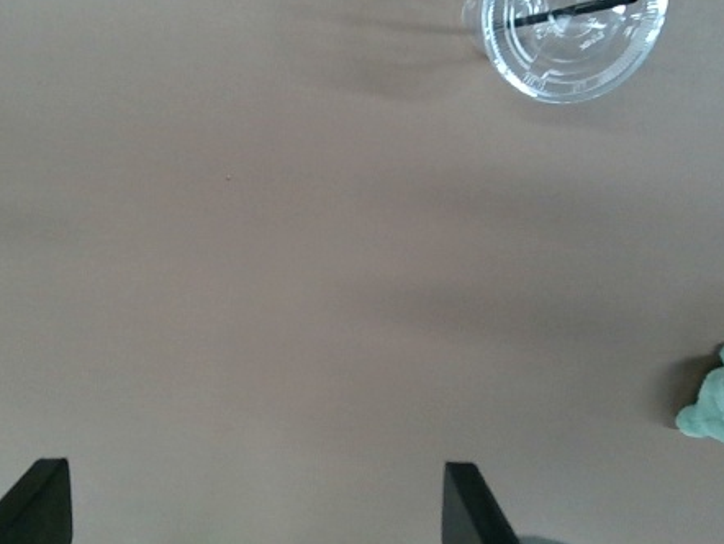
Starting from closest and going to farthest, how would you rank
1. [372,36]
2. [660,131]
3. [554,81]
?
[554,81]
[372,36]
[660,131]

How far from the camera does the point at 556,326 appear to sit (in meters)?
0.58

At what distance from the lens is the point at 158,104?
481 millimetres

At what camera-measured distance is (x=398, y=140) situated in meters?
0.51

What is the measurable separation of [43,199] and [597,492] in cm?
58.5

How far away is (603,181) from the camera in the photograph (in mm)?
531

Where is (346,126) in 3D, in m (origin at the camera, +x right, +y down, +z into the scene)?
(-0.013, -0.115, 0.499)

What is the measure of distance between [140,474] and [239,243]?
0.869ft

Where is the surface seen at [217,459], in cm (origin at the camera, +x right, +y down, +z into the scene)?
(-14.1, 18.2, 61.1)

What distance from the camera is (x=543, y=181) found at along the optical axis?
527 millimetres

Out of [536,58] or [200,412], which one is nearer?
[536,58]

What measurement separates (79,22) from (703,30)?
0.47 meters

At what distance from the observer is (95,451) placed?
0.60 metres

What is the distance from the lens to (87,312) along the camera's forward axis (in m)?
0.54

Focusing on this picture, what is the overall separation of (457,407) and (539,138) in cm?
25.4

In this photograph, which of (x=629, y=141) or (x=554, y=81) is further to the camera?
(x=629, y=141)

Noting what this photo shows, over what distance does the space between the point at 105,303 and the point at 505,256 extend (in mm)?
349

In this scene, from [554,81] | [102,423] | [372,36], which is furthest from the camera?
[102,423]

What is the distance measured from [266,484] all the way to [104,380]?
18.7 centimetres

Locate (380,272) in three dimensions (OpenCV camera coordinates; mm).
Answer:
(15, 0, 548)

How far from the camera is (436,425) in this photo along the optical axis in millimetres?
610

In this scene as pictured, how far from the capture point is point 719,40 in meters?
0.49

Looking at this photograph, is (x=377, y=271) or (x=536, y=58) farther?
(x=377, y=271)
